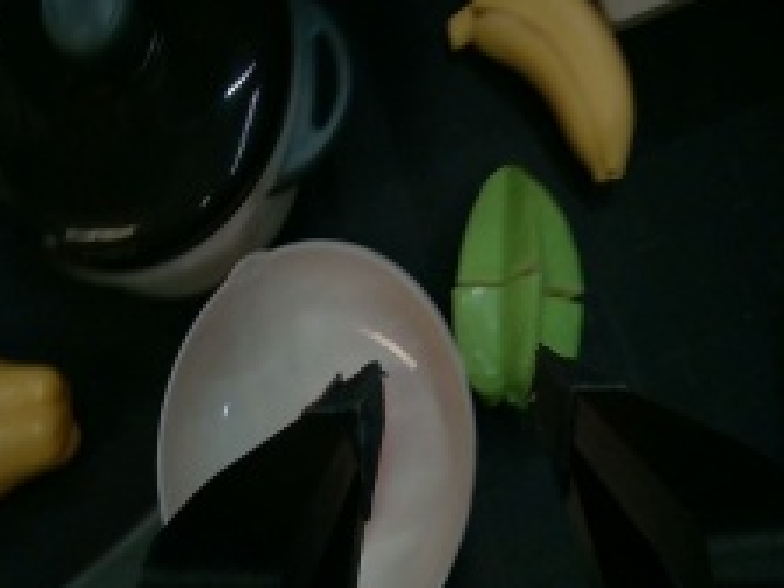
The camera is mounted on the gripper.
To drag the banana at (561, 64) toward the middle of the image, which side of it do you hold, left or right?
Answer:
Left
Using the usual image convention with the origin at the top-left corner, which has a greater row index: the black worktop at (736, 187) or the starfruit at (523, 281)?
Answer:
The starfruit
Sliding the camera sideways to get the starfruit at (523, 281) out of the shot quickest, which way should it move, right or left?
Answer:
Left
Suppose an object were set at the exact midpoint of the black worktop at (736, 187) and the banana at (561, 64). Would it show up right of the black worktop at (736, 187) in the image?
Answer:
No
